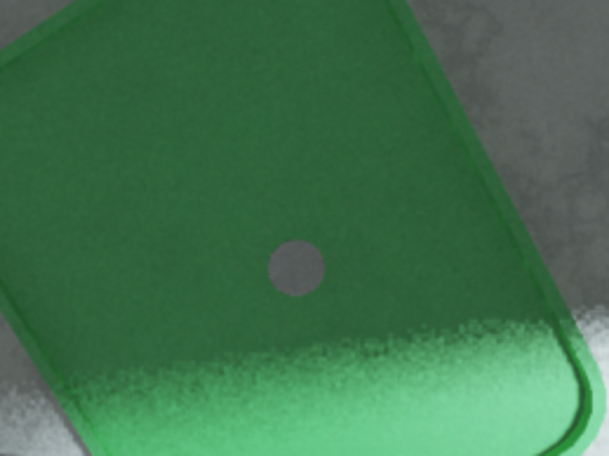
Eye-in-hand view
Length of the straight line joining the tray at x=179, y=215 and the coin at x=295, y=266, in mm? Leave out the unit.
57
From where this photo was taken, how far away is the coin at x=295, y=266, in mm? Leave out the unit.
314
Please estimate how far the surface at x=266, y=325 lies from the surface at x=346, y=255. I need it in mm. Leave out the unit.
48
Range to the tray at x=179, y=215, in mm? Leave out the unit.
309
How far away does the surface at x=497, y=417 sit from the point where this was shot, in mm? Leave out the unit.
329
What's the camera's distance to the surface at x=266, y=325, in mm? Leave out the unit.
317
